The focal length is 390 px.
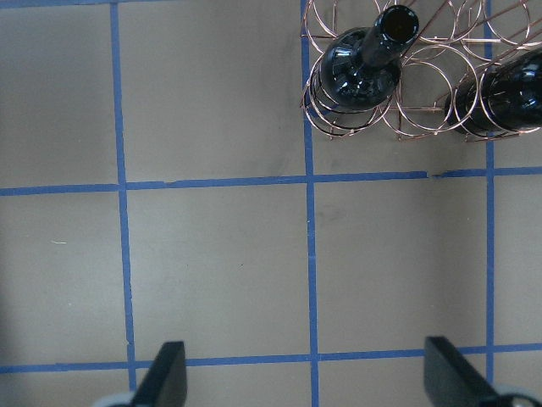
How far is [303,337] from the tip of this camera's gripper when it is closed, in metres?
0.385

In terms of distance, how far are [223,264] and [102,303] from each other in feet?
0.553

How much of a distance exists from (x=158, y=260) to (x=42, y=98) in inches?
10.04

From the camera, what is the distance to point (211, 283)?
51.7cm

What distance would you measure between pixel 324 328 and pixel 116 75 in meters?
0.427

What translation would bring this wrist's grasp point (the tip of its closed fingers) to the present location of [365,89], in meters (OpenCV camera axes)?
(0.066, -0.155, 0.176)

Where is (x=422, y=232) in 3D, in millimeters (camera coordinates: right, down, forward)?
(193, 42, 517)

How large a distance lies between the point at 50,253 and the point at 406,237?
0.469m

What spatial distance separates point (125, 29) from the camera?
0.496 meters

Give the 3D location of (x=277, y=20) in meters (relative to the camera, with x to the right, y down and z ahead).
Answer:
(0.002, -0.229, 0.498)

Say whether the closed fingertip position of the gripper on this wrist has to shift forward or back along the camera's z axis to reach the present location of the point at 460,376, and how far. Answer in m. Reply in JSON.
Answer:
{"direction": "back", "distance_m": 0.042}

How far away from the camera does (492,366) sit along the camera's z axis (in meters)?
0.529

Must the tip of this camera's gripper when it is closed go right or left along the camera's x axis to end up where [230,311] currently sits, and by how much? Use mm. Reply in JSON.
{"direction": "left", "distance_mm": 71}

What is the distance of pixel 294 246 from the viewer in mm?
516

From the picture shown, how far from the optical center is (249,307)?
520 millimetres

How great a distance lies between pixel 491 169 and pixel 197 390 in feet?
1.604

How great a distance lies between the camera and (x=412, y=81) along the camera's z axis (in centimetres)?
50.4

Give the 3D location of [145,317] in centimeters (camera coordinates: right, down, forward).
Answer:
(-17.4, 15.5, 51.9)

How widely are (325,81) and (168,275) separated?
1.055 feet

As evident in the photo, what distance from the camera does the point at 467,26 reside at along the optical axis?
0.502 m

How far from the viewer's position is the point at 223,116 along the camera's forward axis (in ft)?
1.654

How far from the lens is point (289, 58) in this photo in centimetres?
50.1
